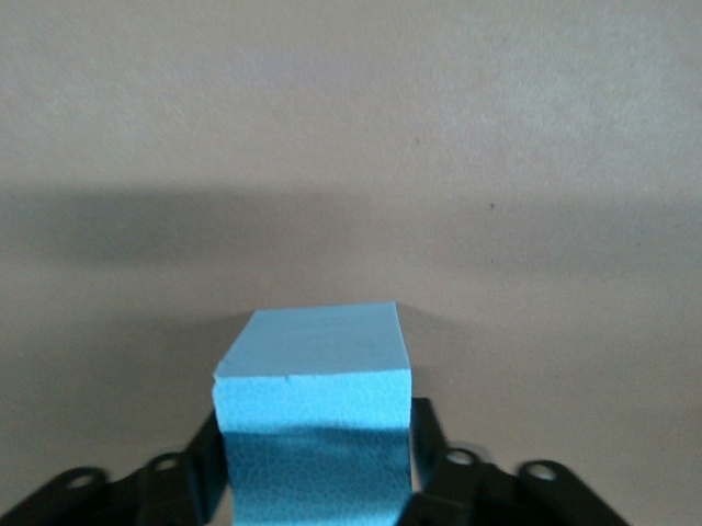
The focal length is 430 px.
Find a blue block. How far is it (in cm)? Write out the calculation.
Location: (313, 389)
Endpoints: (216, 414), (409, 414)
Size in pixels = 409 − 216 = 193 px
Real size ≈ 5.4 cm
Depth = focal length × real size ÷ size in pixels = 430 × 5.4 ÷ 193 = 12.0 cm
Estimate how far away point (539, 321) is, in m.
0.178
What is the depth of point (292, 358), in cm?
12.7
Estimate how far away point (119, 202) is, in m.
0.165
